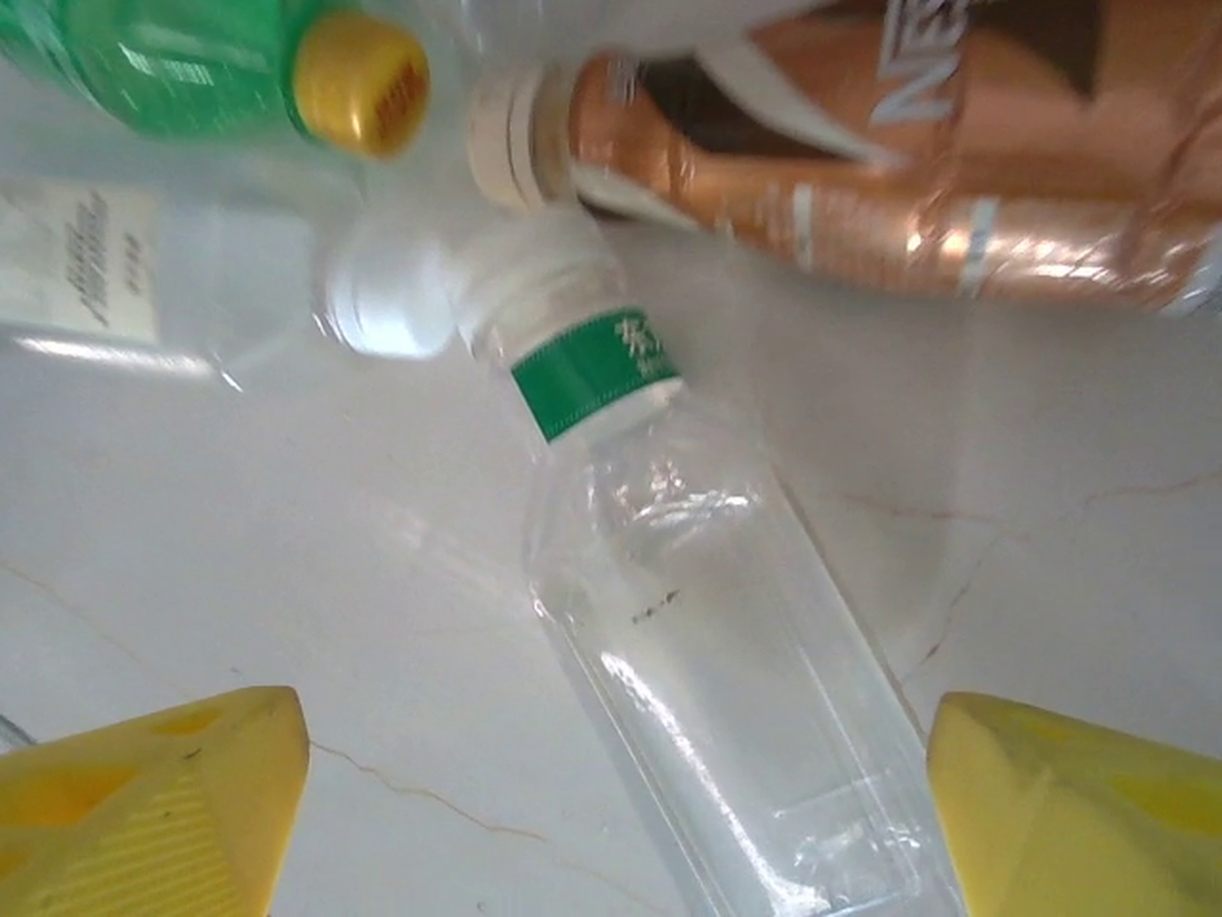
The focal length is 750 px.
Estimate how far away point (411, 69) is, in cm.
16.5
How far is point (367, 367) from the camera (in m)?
0.214
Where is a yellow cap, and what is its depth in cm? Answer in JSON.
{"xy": [363, 67], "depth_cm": 16.0}
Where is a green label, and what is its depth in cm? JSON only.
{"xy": [613, 354], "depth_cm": 15.5}
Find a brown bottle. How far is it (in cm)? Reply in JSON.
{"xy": [986, 148], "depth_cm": 11.8}
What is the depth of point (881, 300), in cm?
17.7
